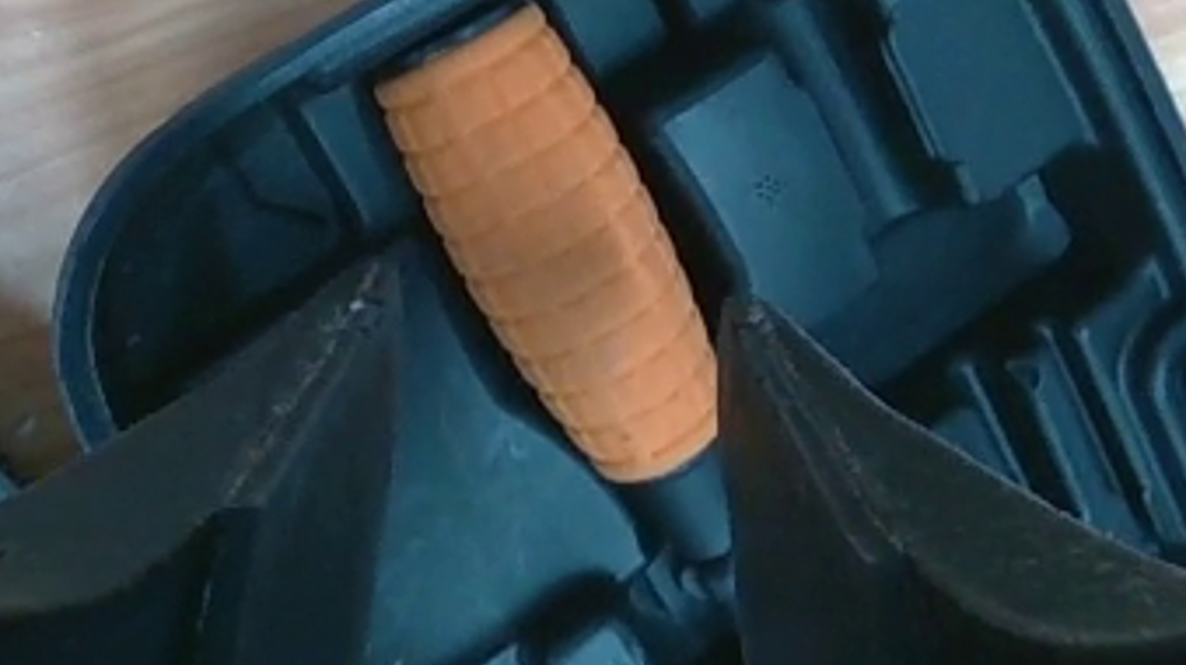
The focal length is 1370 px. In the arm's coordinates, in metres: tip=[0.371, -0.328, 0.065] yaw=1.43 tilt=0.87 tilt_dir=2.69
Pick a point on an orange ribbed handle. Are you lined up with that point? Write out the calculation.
Orange ribbed handle: at (533, 197)
Where the gripper would land if it went straight down: (495, 280)
Gap right in the image ≈ 0.004 m
Gap up in the image ≈ 0.011 m
Image right, in the arm's axes = (cos(yaw), sin(yaw)) = (cos(1.43), sin(1.43)) = (0.140, 0.990)
Image up, in the arm's axes = (-sin(yaw), cos(yaw)) = (-0.990, 0.140)
Move = gap right · image right + gap up · image up = 0.004 · (0.140, 0.990) + 0.011 · (-0.990, 0.140) = (-0.010, 0.005) m
Goal = tip + move = (0.371, -0.328) + (-0.010, 0.005) = (0.361, -0.323) m
Length of the move = √((-0.010)² + 0.005²) = 0.011 m
Lined up (within 0.02 m)? 0.011 < 0.02, so yes
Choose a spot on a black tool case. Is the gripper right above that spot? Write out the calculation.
Black tool case: at (844, 22)
Where the gripper would land if it went straight down: (495, 280)
Gap right in the image ≈ 0.051 m
Gap up in the image ≈ 0.033 m
Image right, in the arm's axes = (cos(yaw), sin(yaw)) = (cos(1.43), sin(1.43)) = (0.140, 0.990)
Image up, in the arm's axes = (-sin(yaw), cos(yaw)) = (-0.990, 0.140)
Move = gap right · image right + gap up · image up = 0.051 · (0.140, 0.990) + 0.033 · (-0.990, 0.140) = (-0.026, 0.055) m
Goal = tip + move = (0.371, -0.328) + (-0.026, 0.055) = (0.345, -0.273) m
Length of the move = √((-0.026)² + 0.055²) = 0.061 m
Lined up (within 0.02 m)? 0.061 ≥ 0.02, so no
